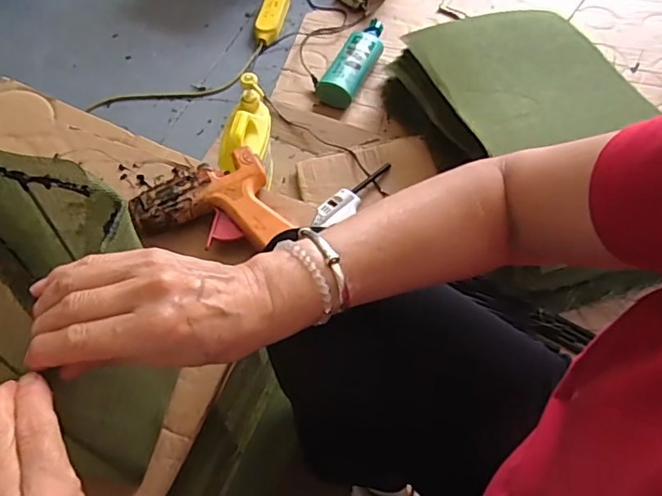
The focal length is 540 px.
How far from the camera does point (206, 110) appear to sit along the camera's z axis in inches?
45.90

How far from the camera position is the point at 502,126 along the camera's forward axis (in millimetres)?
957

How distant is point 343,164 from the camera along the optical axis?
3.517 ft

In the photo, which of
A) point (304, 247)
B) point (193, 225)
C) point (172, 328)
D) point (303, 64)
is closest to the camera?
point (172, 328)

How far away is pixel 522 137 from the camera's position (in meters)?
0.944

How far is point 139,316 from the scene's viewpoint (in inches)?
10.21

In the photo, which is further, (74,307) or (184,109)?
(184,109)

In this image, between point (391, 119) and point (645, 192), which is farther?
point (391, 119)

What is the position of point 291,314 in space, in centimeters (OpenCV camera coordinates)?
(-2.6, 4.0, 32.7)

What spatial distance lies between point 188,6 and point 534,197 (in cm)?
124.9

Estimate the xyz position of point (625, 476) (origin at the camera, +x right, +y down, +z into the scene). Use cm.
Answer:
(14.1, 11.0, 27.6)

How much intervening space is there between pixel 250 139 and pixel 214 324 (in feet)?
2.119

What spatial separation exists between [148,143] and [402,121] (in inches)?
23.87

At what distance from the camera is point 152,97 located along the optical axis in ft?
3.895

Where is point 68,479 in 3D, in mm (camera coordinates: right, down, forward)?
(-114, 100, 223)

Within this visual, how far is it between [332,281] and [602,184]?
165 mm

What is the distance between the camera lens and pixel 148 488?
46.4 cm

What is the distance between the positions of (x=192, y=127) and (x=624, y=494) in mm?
1051

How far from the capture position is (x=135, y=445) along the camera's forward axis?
46.3 cm

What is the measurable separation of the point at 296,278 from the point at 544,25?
105.0 cm

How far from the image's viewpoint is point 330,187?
1059 millimetres

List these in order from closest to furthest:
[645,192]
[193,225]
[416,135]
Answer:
[645,192] → [193,225] → [416,135]

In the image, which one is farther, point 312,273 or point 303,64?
point 303,64
